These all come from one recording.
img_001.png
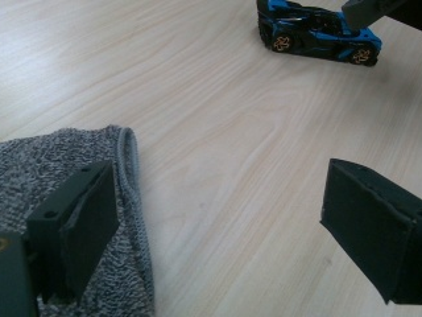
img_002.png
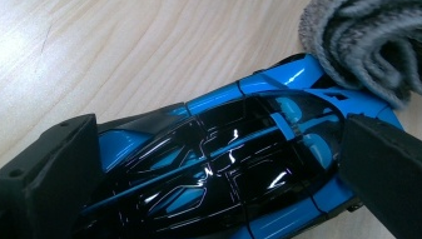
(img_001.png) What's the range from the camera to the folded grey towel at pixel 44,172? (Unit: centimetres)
14.3cm.
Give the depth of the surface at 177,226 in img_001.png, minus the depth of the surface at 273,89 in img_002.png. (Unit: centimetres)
6.0cm.
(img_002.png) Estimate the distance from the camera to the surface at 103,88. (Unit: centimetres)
14.5cm.
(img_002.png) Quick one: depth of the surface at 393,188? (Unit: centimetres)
7.1cm.
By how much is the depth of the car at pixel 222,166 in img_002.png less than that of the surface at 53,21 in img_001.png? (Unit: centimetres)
18.6cm.
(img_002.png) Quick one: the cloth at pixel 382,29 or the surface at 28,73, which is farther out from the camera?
The surface at 28,73.
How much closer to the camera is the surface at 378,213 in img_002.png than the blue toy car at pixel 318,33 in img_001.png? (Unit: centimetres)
23.0cm.
